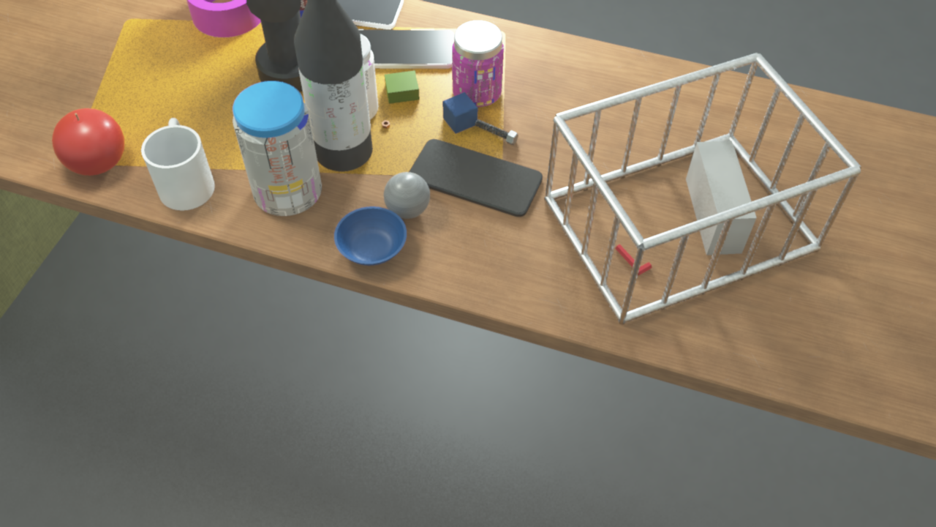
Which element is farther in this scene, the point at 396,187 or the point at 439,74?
the point at 439,74

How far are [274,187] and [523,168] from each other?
31.4cm

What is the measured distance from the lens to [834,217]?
1064 millimetres

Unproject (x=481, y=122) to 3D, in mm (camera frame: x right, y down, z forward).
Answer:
(18, -186, 1225)

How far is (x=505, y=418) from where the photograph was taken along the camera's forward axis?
5.456 ft

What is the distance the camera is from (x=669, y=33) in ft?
7.466

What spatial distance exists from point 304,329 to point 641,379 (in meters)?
0.641

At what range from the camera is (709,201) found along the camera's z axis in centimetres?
109.3

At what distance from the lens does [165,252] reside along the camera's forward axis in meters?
1.873

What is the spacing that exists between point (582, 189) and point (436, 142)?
0.657ft

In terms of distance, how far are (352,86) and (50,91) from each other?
0.476 meters

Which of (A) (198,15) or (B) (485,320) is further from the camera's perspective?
(A) (198,15)

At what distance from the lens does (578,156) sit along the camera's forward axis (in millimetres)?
1011

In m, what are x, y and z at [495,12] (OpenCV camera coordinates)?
(0.068, -0.625, 2.315)

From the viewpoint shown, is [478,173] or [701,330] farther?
[478,173]

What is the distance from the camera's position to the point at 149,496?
1.572 metres

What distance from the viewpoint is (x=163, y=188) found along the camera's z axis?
1.120 m
